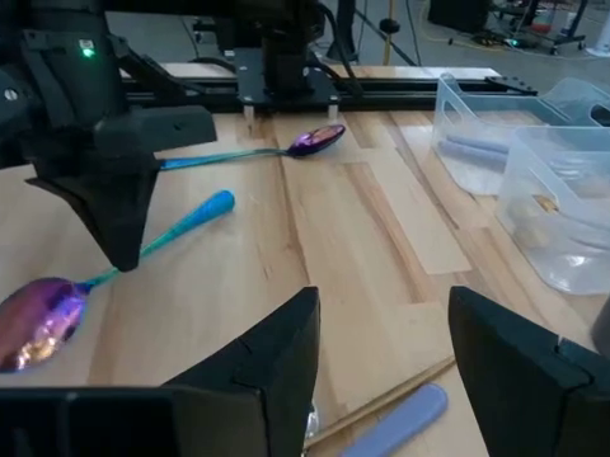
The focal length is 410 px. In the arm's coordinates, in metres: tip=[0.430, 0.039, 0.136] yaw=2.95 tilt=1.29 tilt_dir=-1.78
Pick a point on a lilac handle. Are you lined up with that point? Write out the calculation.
Lilac handle: at (423, 406)
Spot straight below the gripper: below the image
Error right in the image: about 0.044 m
Error up in the image: about 0.053 m
Image right, in the arm's axes = (cos(yaw), sin(yaw)) = (cos(2.95), sin(2.95)) = (-0.982, 0.190)
Image up, in the arm's axes = (-sin(yaw), cos(yaw)) = (-0.190, -0.982)
Move = error right * image right + error up * image up = 0.044 * (-0.982, 0.190) + 0.053 * (-0.190, -0.982) = (-0.053, -0.044) m
Target = tip + move = (0.430, 0.039) + (-0.053, -0.044) = (0.377, -0.005) m
Length of the move = sqrt((-0.053)^2 + (-0.044)^2) = 0.069 m
Lined up (within 0.02 m)? 0.069 >= 0.02, so no
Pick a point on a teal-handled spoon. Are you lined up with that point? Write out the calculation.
Teal-handled spoon: at (33, 321)
Spot straight below the gripper: below the image
Error right in the image: about -0.187 m
Error up in the image: about 0.081 m
Image right, in the arm's axes = (cos(yaw), sin(yaw)) = (cos(2.95), sin(2.95)) = (-0.982, 0.190)
Image up, in the arm's axes = (-sin(yaw), cos(yaw)) = (-0.190, -0.982)
Move = error right * image right + error up * image up = -0.187 * (-0.982, 0.190) + 0.081 * (-0.190, -0.982) = (0.168, -0.115) m
Target = tip + move = (0.430, 0.039) + (0.168, -0.115) = (0.598, -0.076) m
Length of the move = sqrt(0.168^2 + (-0.115)^2) = 0.204 m
Lined up (within 0.02 m)? 0.204 >= 0.02, so no
